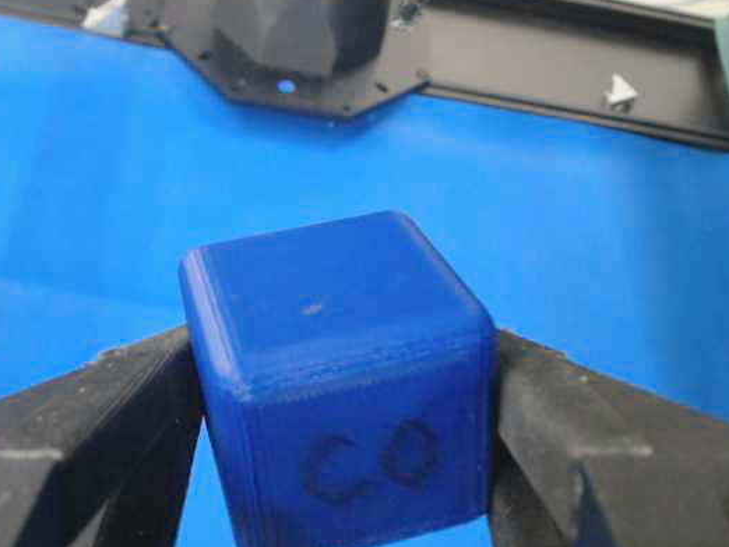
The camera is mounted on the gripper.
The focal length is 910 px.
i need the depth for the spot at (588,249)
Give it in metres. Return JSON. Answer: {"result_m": 0.618}
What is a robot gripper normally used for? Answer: Grasping and holding objects
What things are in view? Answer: A blue block, two dark gripper fingers, a bright blue surface and a black frame with a plate are in view.
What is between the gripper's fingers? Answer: A blue block with dark marks on its front is between the gripper's fingers.
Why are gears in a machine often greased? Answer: Grease reduces friction and wear between the gear teeth.
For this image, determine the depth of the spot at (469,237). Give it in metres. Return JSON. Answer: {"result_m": 0.602}
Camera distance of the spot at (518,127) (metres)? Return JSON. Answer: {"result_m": 0.680}
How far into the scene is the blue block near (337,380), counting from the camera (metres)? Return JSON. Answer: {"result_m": 0.114}
